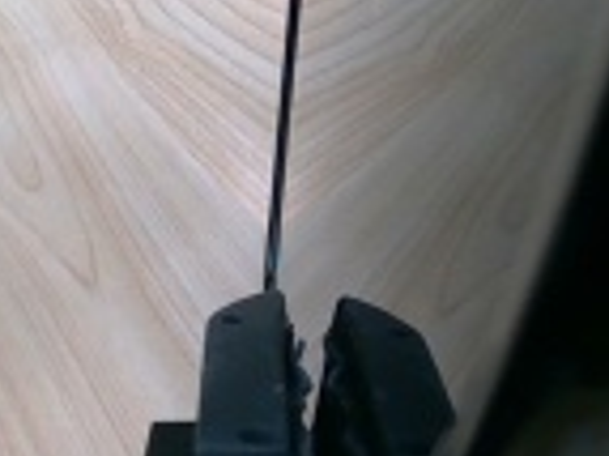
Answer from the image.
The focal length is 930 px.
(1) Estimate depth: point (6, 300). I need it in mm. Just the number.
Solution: 258
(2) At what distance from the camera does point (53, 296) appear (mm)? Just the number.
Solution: 257
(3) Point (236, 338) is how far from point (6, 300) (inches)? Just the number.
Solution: 6.8
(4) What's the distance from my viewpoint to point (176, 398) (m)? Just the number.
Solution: 0.230
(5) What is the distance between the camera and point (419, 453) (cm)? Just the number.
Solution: 8.1
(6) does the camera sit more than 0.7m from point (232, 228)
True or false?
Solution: false
